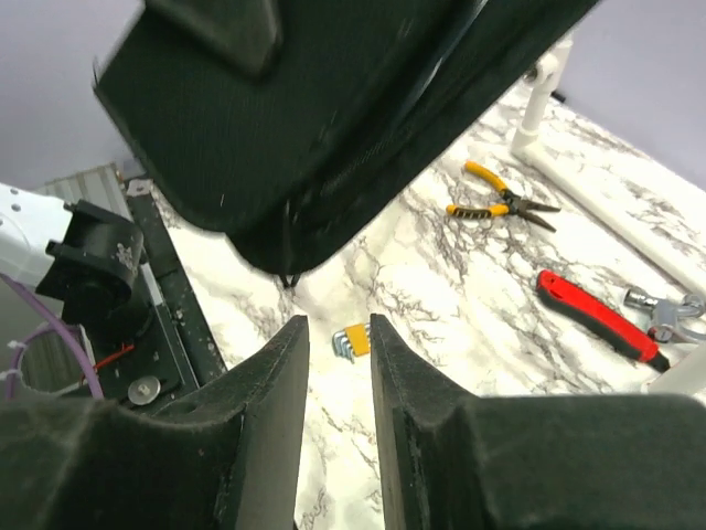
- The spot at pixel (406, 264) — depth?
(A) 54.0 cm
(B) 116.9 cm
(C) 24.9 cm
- (A) 54.0 cm
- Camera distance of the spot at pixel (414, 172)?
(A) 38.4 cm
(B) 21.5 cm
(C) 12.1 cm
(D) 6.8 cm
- (C) 12.1 cm
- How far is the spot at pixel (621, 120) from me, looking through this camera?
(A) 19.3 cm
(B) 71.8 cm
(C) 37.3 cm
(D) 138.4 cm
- (B) 71.8 cm
